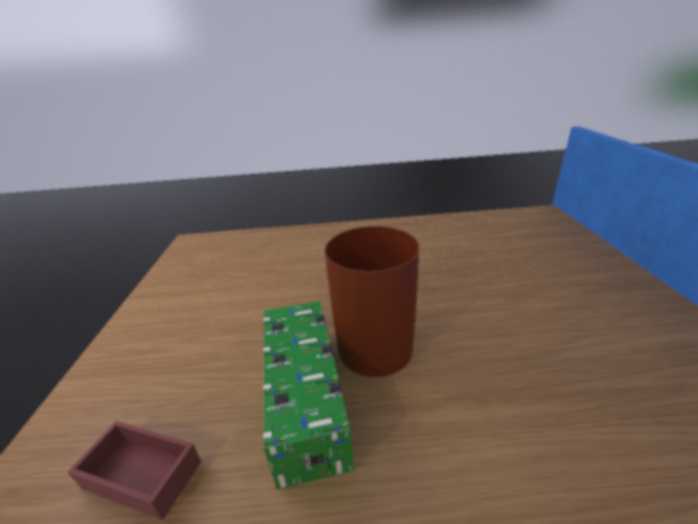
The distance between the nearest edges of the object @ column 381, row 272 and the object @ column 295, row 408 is 1 cm.
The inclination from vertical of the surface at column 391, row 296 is 0 deg.
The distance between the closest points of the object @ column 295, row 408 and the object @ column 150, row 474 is 8 cm.
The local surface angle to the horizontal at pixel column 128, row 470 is 0 deg.
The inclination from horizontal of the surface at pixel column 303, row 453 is 90 deg.
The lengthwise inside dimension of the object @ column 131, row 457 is 10 cm.
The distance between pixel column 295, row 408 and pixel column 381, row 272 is 17 cm.
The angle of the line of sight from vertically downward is 59 deg.
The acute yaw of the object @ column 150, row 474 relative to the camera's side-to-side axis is 17 deg.
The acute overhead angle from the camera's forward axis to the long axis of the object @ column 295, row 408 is 9 deg.
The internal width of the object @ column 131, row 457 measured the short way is 5 cm.
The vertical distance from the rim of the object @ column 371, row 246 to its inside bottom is 17 cm.
